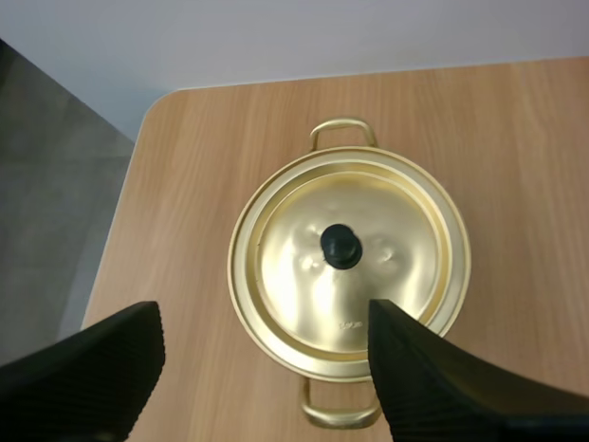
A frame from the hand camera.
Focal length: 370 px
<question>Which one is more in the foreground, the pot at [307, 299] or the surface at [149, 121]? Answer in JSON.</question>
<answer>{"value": "pot at [307, 299]"}</answer>
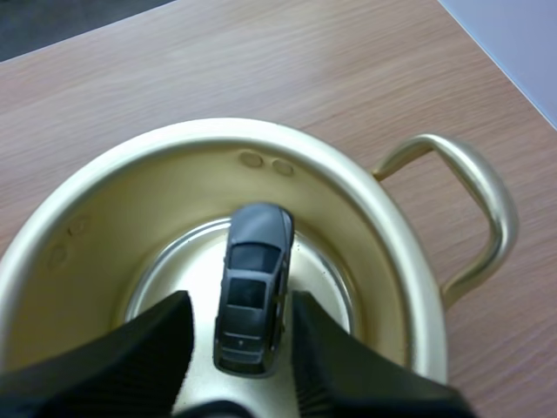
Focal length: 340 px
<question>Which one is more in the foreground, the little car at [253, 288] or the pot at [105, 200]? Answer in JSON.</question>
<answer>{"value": "little car"}</answer>
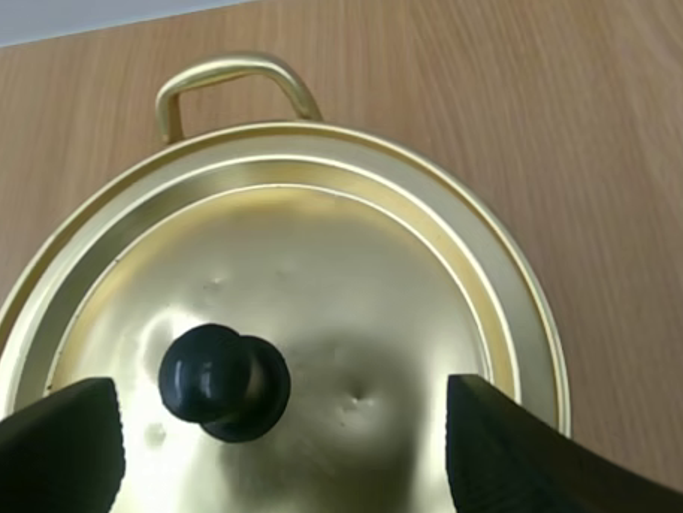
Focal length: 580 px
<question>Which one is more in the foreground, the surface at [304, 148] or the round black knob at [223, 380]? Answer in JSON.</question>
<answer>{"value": "round black knob at [223, 380]"}</answer>
